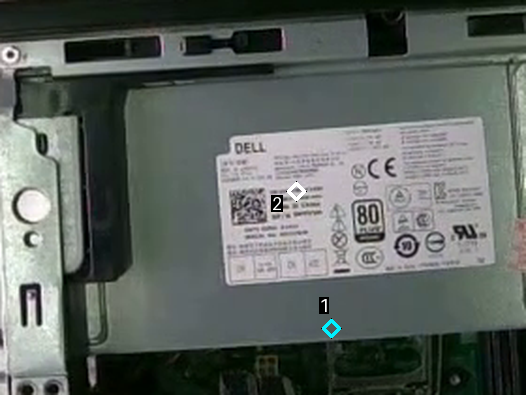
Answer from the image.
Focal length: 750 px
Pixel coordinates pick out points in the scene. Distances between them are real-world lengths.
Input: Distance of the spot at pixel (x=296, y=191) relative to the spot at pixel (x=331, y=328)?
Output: Around 4.1 centimetres.
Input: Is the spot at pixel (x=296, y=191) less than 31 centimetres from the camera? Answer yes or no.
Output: Yes.
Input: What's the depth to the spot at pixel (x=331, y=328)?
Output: Around 22.0 centimetres.
